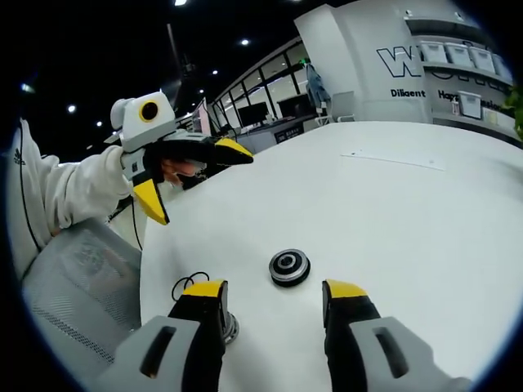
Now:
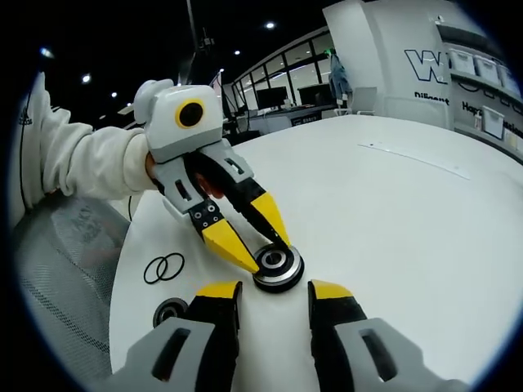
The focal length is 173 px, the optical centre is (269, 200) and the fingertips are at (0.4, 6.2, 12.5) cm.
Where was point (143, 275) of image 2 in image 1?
[171, 295]
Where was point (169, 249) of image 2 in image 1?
[191, 269]
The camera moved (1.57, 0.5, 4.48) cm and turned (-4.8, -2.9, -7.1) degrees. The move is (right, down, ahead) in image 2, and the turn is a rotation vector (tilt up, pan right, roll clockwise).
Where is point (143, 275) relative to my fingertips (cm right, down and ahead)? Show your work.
In image 1: (171, 295)
Lens distortion: too large to triangulate
Depth by eye ≈ 16.4 cm
Right of the camera ≈ -16.2 cm
Down from the camera ≈ 9.7 cm
Offset = (right, down, depth) − fingertips = (-16.2, 9.7, 16.4) − (0.4, 6.2, 12.5) = (-16.6, 3.5, 3.9) cm
Between the fingers? no
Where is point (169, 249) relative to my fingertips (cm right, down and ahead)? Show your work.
In image 1: (191, 269)
Lens distortion: too large to triangulate
Depth by eye ≈ 20.2 cm
Right of the camera ≈ -13.6 cm
Down from the camera ≈ 6.7 cm
Offset = (right, down, depth) − fingertips = (-13.6, 6.7, 20.2) − (0.4, 6.2, 12.5) = (-14.0, 0.5, 7.7) cm
Between the fingers? no
